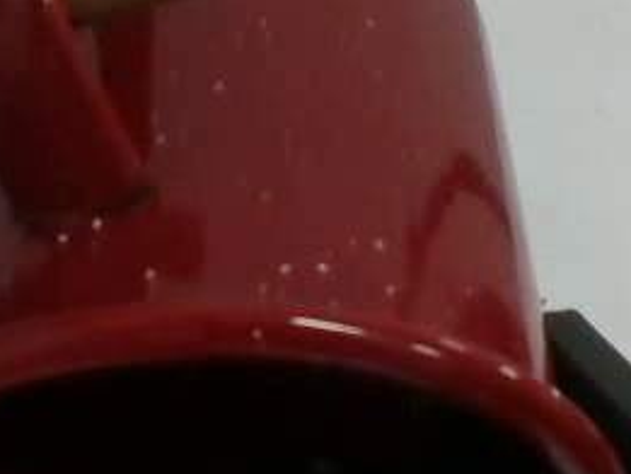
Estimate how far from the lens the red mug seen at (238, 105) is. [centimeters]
Approximately 15.2 cm
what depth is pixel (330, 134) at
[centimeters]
Approximately 15.0 cm
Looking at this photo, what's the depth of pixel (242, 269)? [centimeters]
Approximately 13.0 cm
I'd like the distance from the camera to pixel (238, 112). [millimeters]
Approximately 150 mm
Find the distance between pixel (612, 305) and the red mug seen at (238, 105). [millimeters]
Approximately 225 mm
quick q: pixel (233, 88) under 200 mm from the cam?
Yes
